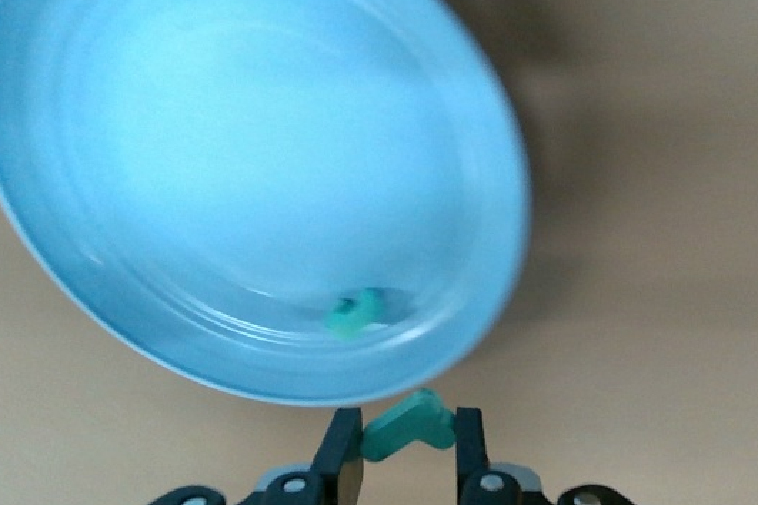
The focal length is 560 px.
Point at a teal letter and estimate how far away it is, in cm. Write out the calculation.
Location: (410, 427)
Opposite edges: (363, 432), (453, 415)
Apparent size = √((453 − 363)² + (432 − 415)²) = 92 px
Physical size ≈ 2.5 cm
Depth = focal length × physical size / apparent size = 560 × 2.5 / 92 = 15.2 cm
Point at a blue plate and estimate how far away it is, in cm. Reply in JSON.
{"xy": [152, 337], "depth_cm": 24.1}
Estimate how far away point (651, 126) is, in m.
0.188
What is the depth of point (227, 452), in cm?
30.8
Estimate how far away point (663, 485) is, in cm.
27.8
